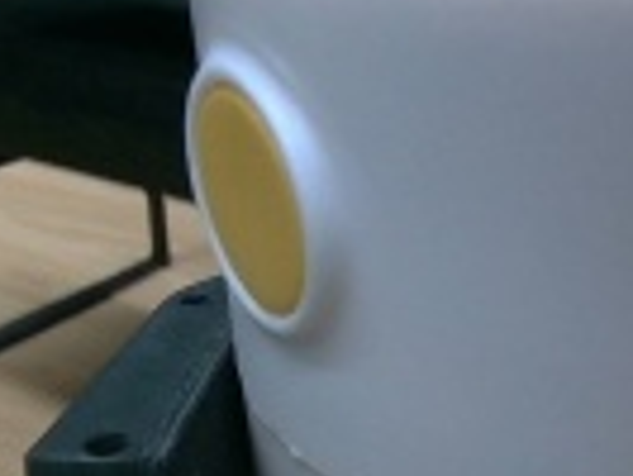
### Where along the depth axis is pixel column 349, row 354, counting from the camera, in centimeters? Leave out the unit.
6.5

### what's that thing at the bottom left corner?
It's a dark, angular block or bracket with holes in its top face.

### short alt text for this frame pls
Close-up of a white curved surface with a yellow oval

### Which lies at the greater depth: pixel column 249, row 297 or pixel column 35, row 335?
pixel column 35, row 335

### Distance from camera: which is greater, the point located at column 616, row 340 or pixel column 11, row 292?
pixel column 11, row 292

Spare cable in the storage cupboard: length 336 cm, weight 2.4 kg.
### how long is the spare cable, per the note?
336 cm

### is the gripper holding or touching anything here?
Can't tell from this view

